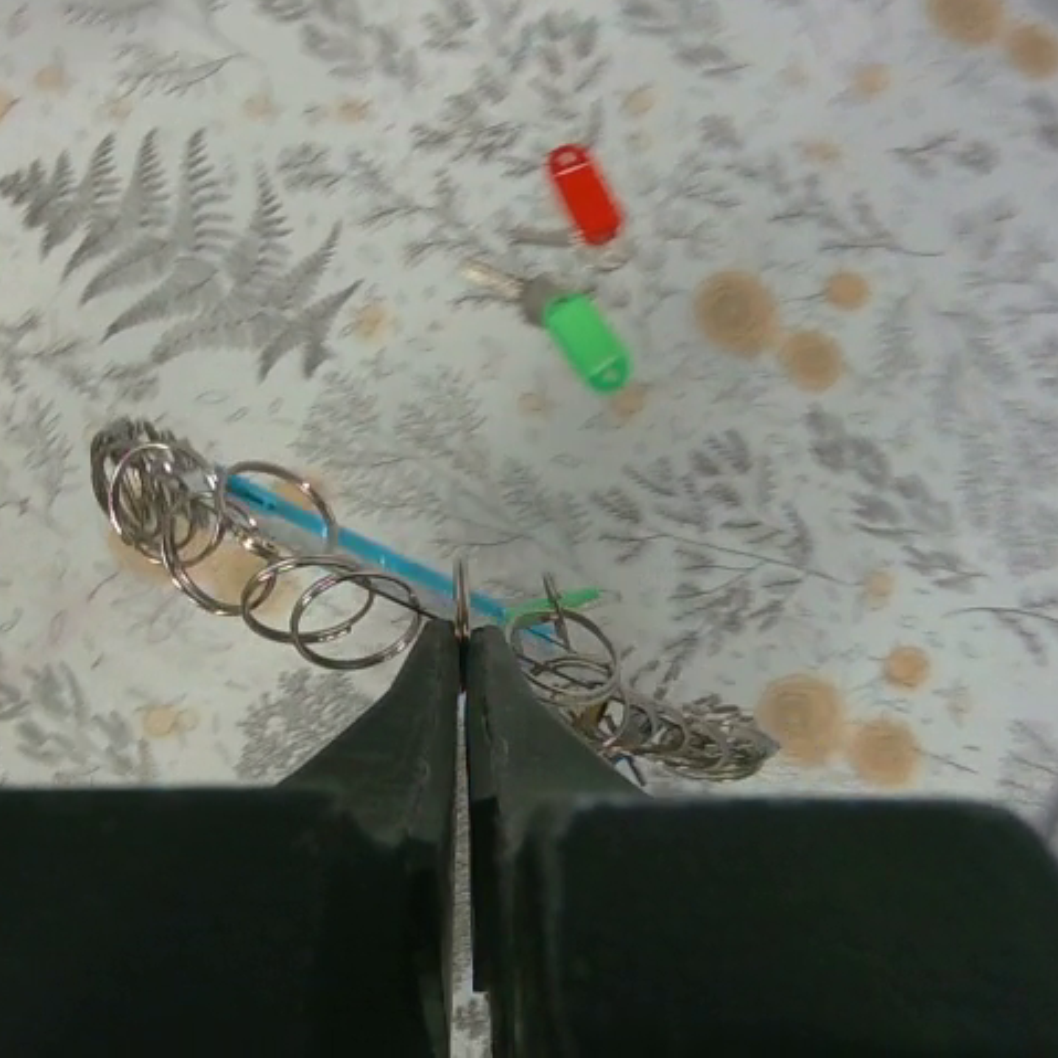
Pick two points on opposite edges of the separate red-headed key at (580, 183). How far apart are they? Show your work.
Physical span ≈ 4.8 cm
Opposite edges: (562, 146), (608, 239)
Apparent span = √((608 - 562)² + (239 - 146)²) = 104 px
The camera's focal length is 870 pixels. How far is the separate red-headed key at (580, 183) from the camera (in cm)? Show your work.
Depth = focal length × physical span / apparent span = 870 × 4.8 / 104 = 40.2 cm
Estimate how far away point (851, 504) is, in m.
0.388
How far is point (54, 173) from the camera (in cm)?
36.3
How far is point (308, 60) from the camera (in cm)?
38.1
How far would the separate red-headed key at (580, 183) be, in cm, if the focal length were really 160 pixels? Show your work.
Depth = focal length × physical span / apparent span = 160 × 4.8 / 104 = 7.4 cm
